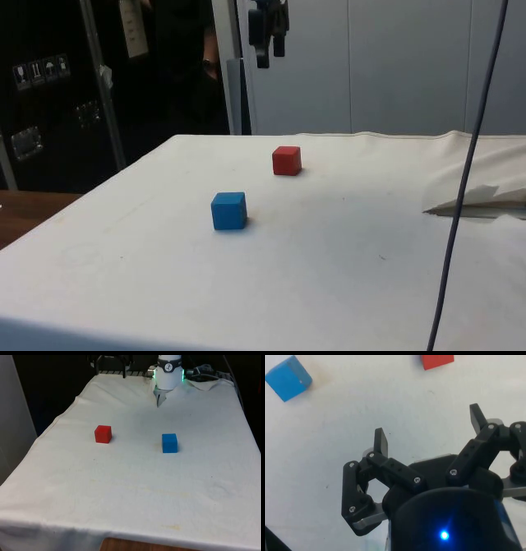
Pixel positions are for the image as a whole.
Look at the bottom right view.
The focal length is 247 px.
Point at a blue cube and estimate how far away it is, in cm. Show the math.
Pixel: (288, 377)
Endpoints: (274, 390), (303, 367)
Apparent size = √((303 − 274)² + (390 − 367)²) = 37 px
True size ≈ 6.5 cm
Distance from the camera = focal length × true size ÷ apparent size = 247 × 6.5 ÷ 37 = 43.4 cm
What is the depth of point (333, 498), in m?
0.646
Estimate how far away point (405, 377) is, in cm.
46.6
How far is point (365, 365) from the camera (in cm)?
44.9
